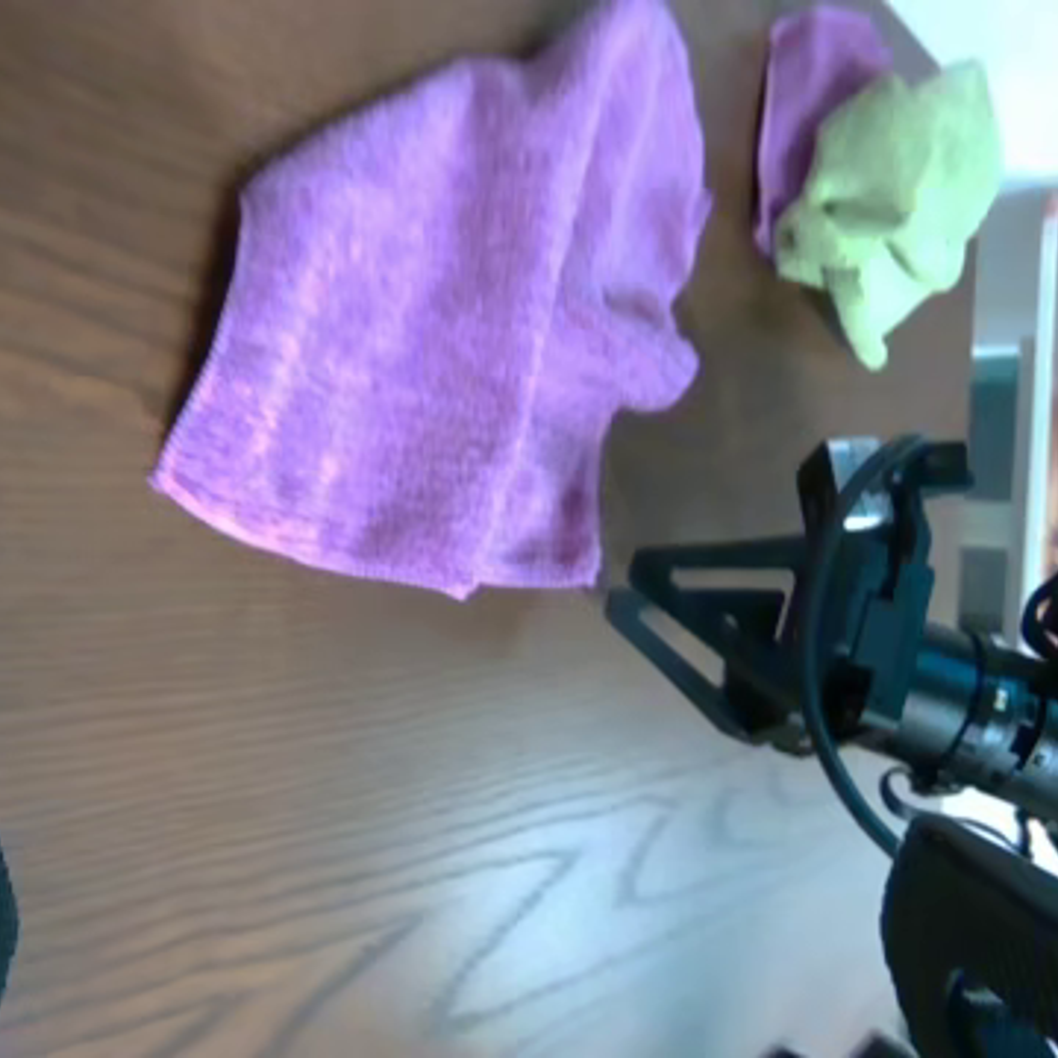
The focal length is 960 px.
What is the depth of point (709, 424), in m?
0.520
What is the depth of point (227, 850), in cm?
30.4
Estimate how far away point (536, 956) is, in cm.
43.0
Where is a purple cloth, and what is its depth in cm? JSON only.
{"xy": [471, 230], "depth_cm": 34.7}
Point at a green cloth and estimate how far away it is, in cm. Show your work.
Position in the image: (877, 230)
Edge pixels: (838, 314), (951, 69)
Span in the image = √((951 − 838)² + (314 − 69)²) = 270 px
Actual span ≈ 15.4 cm
Distance from the camera = focal length × actual span / span in the image = 960 × 15.4 / 270 = 54.8 cm
